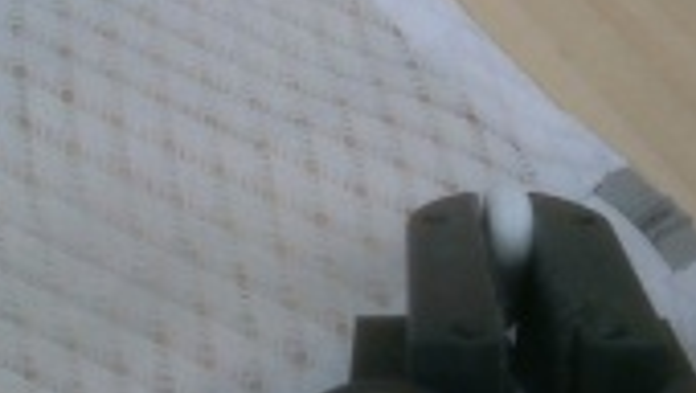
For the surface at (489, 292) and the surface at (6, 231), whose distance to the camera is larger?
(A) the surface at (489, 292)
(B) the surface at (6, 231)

B

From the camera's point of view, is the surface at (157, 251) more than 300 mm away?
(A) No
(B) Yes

A

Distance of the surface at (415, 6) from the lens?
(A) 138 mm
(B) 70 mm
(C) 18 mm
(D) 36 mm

A

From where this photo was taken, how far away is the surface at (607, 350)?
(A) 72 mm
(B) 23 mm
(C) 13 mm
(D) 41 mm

A

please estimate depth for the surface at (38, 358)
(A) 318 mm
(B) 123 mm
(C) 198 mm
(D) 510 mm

B

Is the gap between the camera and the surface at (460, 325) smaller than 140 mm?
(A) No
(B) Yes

B

